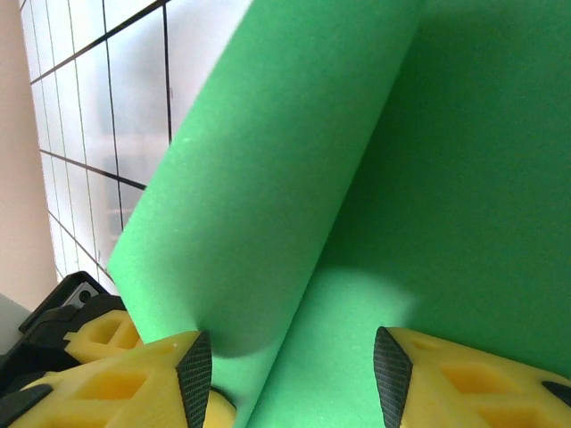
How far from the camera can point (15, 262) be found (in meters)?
0.600

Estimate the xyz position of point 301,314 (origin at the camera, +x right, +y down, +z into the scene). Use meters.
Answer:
(0.006, 0.034, 0.126)

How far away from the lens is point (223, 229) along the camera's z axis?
0.082 meters

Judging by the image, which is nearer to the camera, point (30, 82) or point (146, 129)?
point (146, 129)

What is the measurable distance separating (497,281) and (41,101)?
598mm

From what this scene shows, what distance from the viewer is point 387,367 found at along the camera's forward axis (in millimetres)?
82

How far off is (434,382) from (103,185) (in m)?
0.309

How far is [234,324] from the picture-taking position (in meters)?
0.094

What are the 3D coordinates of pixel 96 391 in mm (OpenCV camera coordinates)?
(-36, 34, 67)

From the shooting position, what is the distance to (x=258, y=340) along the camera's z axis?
0.099 metres

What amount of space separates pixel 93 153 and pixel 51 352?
0.758 feet

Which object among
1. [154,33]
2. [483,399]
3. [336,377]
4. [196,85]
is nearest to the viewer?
[483,399]

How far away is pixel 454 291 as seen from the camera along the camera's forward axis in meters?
0.083

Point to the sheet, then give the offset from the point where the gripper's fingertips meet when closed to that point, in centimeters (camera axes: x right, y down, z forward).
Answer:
(428, 160), offset (3.2, -4.8, -1.0)

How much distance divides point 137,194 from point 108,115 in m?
0.075

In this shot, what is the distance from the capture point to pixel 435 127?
81 mm

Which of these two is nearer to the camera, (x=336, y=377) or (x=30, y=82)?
(x=336, y=377)

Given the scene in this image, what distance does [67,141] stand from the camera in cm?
39.5
